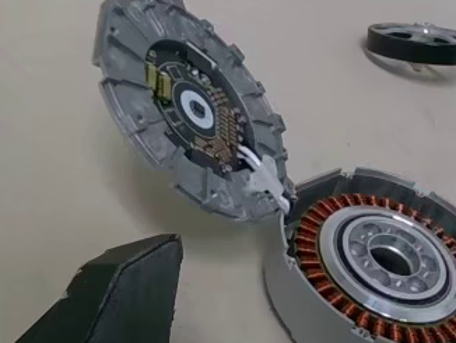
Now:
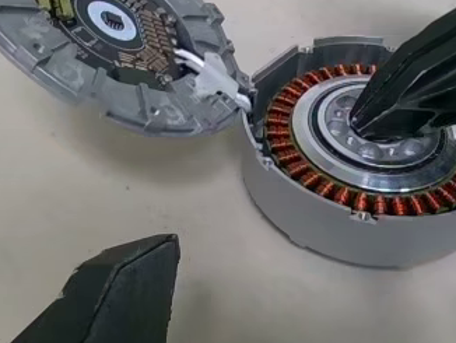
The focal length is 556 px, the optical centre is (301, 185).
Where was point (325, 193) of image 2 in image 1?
[334, 303]
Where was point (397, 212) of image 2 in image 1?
[393, 337]
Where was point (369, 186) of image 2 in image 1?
[373, 308]
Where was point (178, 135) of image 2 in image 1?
[225, 218]
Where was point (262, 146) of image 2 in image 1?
[289, 246]
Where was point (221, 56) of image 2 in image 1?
[275, 161]
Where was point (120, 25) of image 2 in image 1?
[202, 115]
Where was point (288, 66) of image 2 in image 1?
[328, 184]
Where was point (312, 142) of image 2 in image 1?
[333, 255]
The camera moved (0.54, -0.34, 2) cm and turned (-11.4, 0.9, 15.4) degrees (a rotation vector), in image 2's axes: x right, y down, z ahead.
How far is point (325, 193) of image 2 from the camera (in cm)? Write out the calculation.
Same point in image 1: (334, 303)
Lens distortion: small
Without the rotation = (334, 303) rotated by (11.4, -0.9, -15.4) degrees = (340, 180)
Shift in x = 340 - 325 = 15 px
Pixels from centre = 340 - 301 = 39 px
Depth = (focal length · move right - pixels from centre · move ahead) / shift = (556 · 0.54 - 39 · 2) / 15 = (300.24 - 78) / 15 = 222.24 / 15 = 14.8 cm
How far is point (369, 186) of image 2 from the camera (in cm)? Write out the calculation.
Same point in image 1: (373, 308)
Lens distortion: small
Without the rotation = (373, 308) rotated by (11.4, -0.9, -15.4) degrees = (378, 175)
Shift in y = 175 - 186 = -11 px
Pixels from centre = 175 - 185 = -10 px
Depth = (focal length · move down - pixels from centre · move ahead) / shift = (556 · (-0.34) - (-10) · 2) / (-11) = (-189.04 - (-20)) / (-11) = -169.04 / (-11) = 15.4 cm
